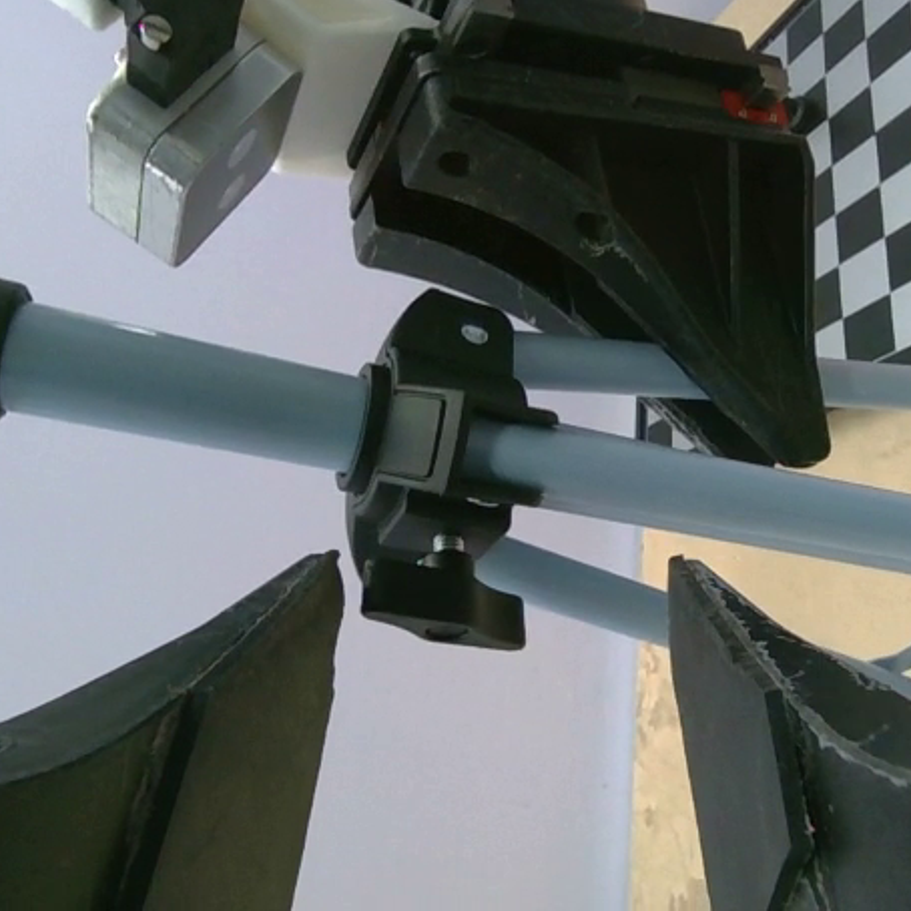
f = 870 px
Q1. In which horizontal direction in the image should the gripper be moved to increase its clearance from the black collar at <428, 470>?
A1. right

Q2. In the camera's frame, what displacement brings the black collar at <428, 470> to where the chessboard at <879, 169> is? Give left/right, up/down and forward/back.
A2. right by 21.1 centimetres; up by 16.0 centimetres; forward by 34.8 centimetres

